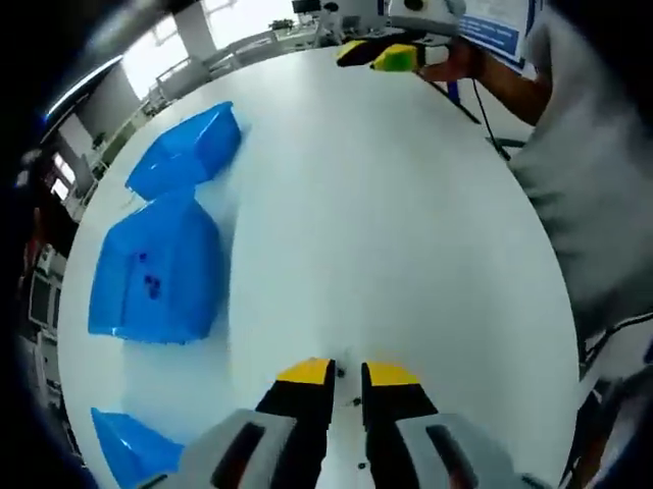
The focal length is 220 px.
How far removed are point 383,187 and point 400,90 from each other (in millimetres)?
251

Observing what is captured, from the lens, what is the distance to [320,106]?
0.249 m

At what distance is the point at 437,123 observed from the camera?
0.216 meters

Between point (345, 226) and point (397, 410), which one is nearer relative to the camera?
point (397, 410)

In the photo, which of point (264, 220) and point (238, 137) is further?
point (238, 137)

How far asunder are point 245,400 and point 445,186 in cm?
24.1

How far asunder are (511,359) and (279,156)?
289mm

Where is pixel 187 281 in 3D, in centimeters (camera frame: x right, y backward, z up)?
(-10.8, -12.1, -1.2)

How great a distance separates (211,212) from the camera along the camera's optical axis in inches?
7.33

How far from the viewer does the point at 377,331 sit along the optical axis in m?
0.132

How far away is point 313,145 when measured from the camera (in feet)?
0.685

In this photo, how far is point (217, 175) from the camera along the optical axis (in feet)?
0.685

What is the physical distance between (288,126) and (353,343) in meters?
0.263

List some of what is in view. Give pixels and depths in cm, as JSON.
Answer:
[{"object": "white table", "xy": [388, 223], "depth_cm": 16.2}]

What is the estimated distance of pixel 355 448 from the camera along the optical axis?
0.333 ft

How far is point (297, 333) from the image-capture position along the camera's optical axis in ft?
0.445

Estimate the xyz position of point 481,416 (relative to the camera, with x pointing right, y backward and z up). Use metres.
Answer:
(0.099, -0.099, -0.108)

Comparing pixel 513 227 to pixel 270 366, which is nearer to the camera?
pixel 270 366
